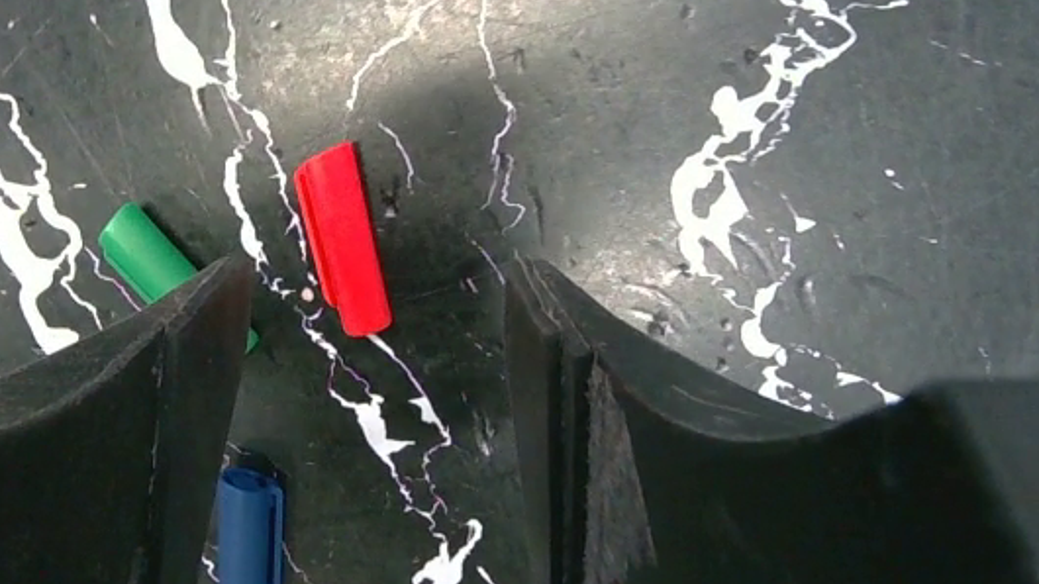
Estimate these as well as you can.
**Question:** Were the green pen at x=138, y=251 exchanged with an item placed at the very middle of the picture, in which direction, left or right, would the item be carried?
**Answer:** Left.

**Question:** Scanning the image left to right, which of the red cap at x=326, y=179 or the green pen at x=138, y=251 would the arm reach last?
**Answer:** The red cap.

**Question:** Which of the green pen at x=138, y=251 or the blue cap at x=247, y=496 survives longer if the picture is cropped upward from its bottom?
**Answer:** The green pen.

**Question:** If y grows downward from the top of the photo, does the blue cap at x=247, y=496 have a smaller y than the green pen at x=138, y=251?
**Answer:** No.

